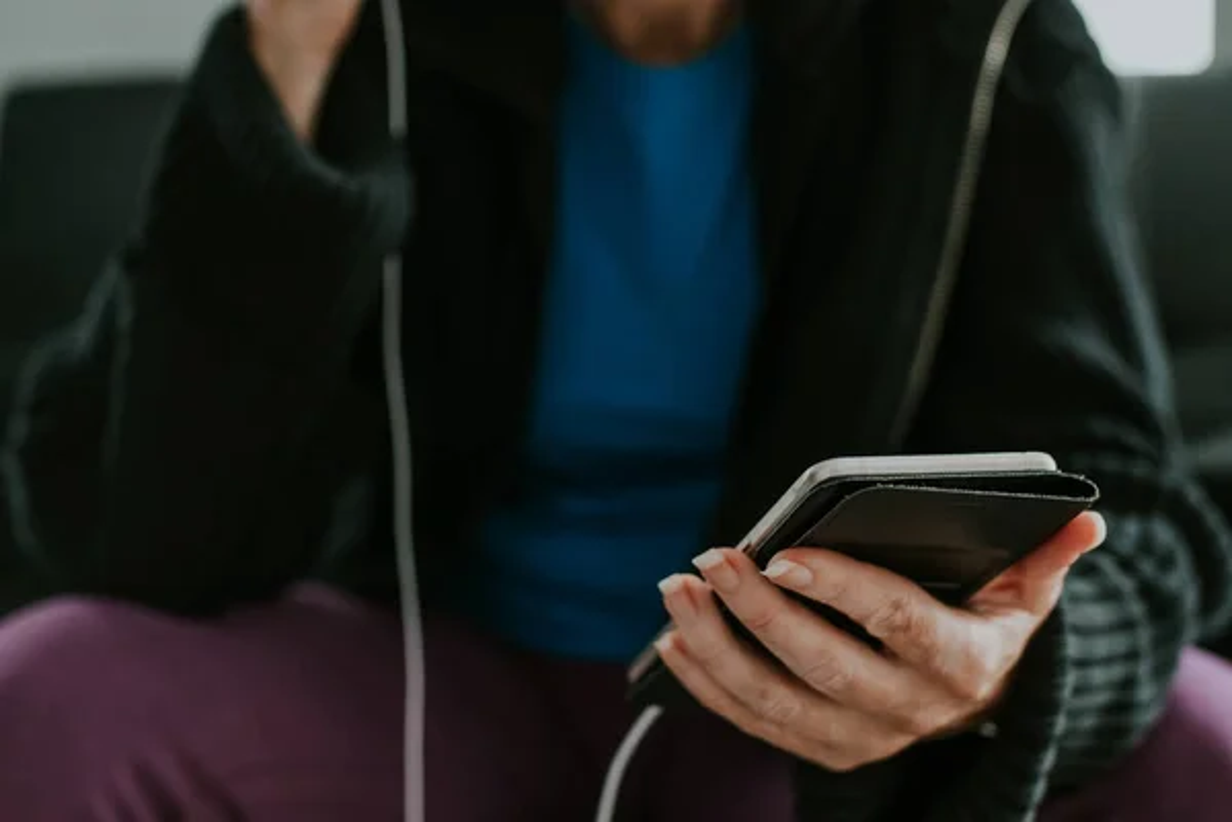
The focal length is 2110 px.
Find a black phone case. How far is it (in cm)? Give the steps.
Pixel: (912, 537)
Edge pixels: (629, 689), (1085, 479)
Apparent size = √((1085 − 629)² + (689 − 479)²) = 502 px
True size ≈ 14.5 cm
Depth = focal length × true size ÷ apparent size = 2110 × 14.5 ÷ 502 = 60.9 cm
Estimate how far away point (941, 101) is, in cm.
85.0
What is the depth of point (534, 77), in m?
0.910
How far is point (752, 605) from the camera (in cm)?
63.1
